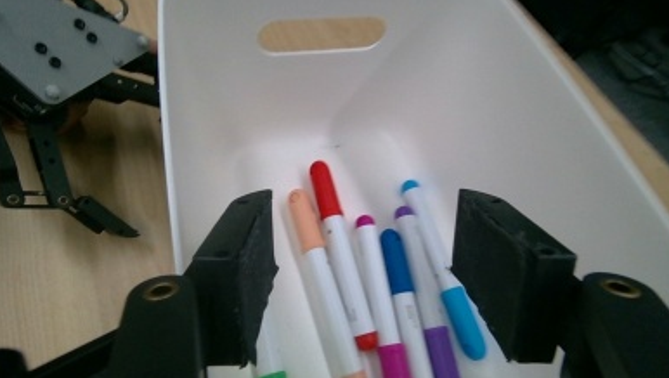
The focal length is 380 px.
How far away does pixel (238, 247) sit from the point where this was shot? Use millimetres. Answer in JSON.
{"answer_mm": 72}
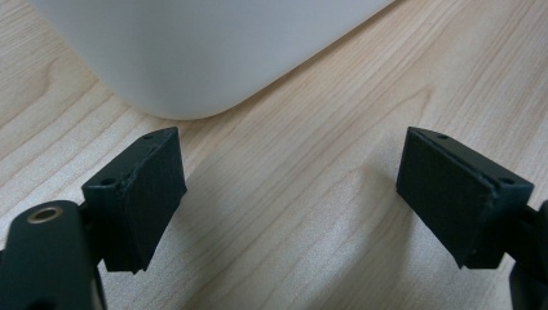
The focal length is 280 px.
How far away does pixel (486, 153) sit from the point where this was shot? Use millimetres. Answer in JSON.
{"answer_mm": 108}
